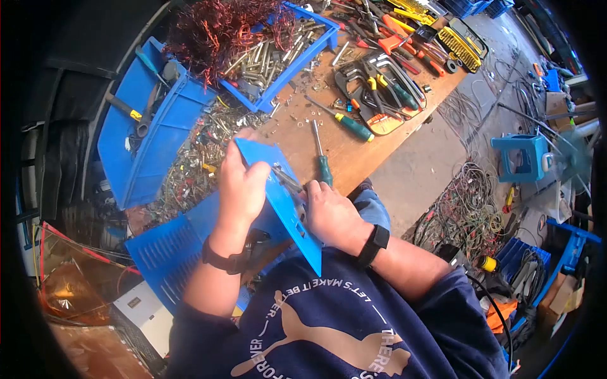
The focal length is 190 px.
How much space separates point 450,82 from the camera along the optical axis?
411 mm

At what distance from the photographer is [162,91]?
47.6 centimetres

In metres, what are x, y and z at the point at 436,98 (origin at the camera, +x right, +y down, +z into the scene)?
(0.360, -0.259, 0.431)

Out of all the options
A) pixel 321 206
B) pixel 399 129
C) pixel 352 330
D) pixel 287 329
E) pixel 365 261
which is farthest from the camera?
pixel 399 129

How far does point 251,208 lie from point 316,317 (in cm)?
16.2

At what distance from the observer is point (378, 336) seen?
15.7 centimetres

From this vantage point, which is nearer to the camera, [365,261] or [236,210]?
[236,210]

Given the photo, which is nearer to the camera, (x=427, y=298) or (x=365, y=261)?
(x=427, y=298)

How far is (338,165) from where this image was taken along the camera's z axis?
491mm

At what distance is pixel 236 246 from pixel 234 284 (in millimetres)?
81

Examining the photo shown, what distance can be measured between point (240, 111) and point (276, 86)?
14.3 cm

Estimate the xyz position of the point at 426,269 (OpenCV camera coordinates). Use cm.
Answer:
(15.7, 11.1, 21.5)

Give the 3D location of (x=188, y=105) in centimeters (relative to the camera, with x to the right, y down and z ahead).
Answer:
(-32.2, -21.7, 39.9)

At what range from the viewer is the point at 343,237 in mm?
266

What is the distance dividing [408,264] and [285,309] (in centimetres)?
18.1

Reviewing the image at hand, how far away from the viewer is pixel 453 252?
3.472 feet

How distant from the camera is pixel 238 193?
0.684ft

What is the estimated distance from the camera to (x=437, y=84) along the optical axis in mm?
418

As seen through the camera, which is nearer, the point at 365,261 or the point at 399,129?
the point at 365,261

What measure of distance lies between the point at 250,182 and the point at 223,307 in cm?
20.7

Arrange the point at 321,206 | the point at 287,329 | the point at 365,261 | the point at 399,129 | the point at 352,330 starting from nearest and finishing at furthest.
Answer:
1. the point at 352,330
2. the point at 287,329
3. the point at 365,261
4. the point at 321,206
5. the point at 399,129

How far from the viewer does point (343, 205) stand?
11.74 inches

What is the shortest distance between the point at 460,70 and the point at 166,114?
0.852 metres
